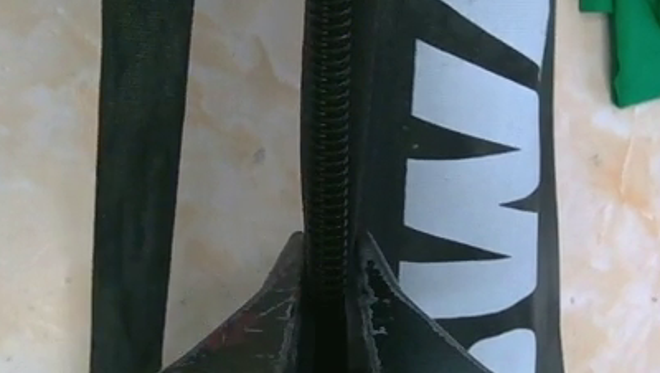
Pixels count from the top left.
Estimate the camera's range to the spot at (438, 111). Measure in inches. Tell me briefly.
The spot at (438, 111) appears at a camera distance of 5.8 inches.

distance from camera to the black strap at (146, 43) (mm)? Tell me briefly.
Looking through the camera, the black strap at (146, 43) is about 227 millimetres away.

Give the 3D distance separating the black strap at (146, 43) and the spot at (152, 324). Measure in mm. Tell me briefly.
The black strap at (146, 43) and the spot at (152, 324) sit about 95 millimetres from each other.

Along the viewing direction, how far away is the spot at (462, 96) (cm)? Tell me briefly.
The depth of the spot at (462, 96) is 14.8 centimetres.

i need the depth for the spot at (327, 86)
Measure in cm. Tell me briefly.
Relative to the camera, the spot at (327, 86) sits at a depth of 10.7 centimetres.

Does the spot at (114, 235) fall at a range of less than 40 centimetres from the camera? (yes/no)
yes

